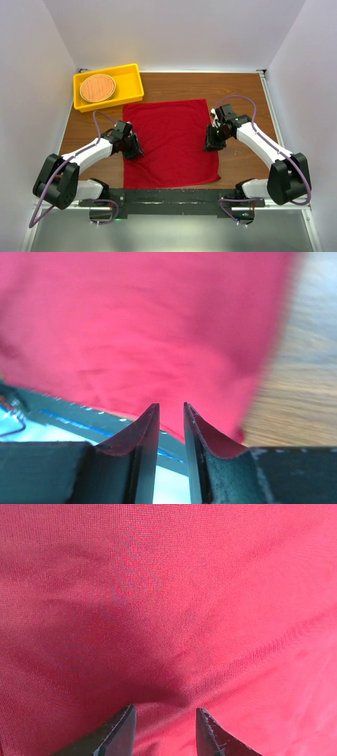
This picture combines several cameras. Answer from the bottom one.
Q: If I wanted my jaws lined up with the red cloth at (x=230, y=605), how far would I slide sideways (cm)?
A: right by 3.5
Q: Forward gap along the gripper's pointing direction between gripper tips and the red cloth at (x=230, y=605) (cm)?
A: 3.7
